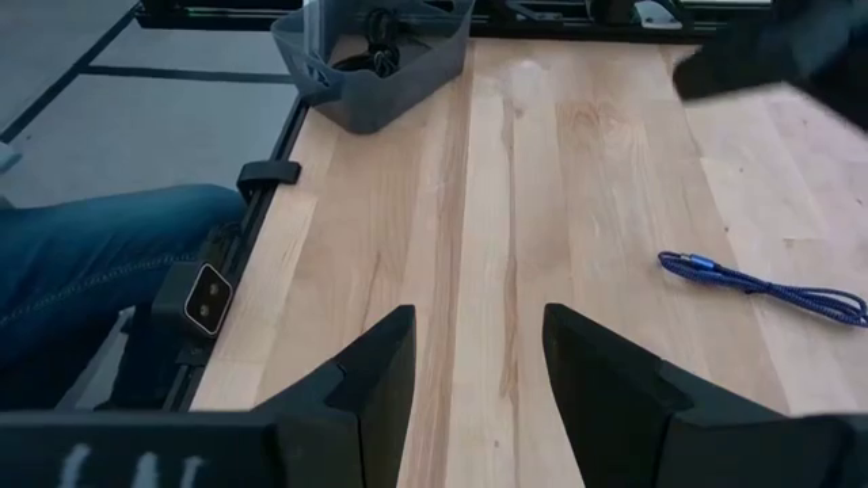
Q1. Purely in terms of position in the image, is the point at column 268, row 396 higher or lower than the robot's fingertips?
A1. lower

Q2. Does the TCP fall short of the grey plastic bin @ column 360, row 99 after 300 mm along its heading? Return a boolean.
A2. true

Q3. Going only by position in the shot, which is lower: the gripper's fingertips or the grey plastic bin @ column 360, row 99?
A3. the gripper's fingertips

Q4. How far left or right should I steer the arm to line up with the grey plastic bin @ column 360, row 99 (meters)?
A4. 0.086 m to the left

